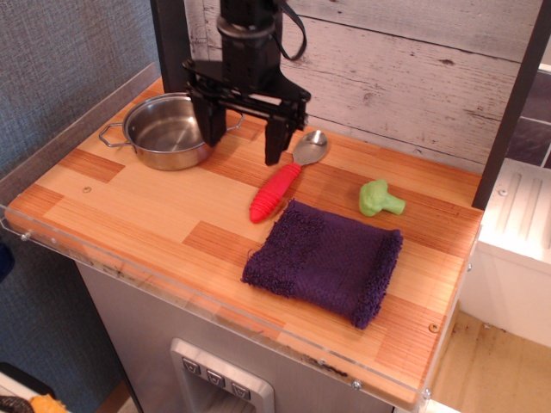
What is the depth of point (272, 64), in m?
0.392
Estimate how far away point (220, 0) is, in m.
0.343
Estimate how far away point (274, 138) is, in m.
0.398
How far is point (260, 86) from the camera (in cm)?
38.3
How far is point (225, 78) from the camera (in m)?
0.383
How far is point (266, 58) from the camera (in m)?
0.377
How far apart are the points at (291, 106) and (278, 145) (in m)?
0.032
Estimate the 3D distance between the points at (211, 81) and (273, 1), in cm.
9.3
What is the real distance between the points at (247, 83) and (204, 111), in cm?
4.9
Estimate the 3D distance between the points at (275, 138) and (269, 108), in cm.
2.3
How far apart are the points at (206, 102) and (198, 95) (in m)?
0.008
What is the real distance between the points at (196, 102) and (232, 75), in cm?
4.4
